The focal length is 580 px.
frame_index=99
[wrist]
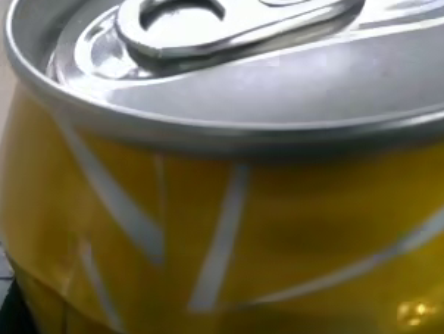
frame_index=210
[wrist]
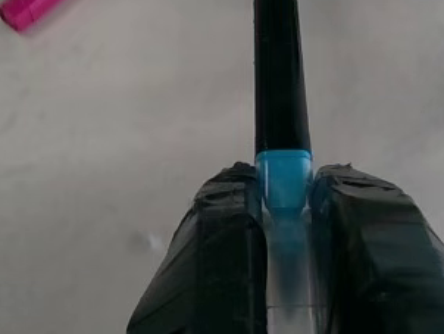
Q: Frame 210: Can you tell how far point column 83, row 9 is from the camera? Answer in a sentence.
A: Point column 83, row 9 has a depth from the camera of 0.185m.
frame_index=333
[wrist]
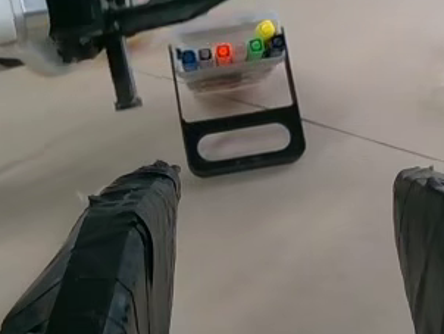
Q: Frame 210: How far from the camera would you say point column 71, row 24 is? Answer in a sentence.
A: Point column 71, row 24 has a depth from the camera of 0.182m.
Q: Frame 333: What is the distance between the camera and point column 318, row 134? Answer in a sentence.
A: Seen from the camera, point column 318, row 134 lies at a depth of 0.402m.
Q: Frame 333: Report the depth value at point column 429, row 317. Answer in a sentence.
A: Point column 429, row 317 appears at a camera distance of 0.085m.
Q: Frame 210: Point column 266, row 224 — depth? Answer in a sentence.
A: In camera coordinates, point column 266, row 224 has a depth of 0.094m.
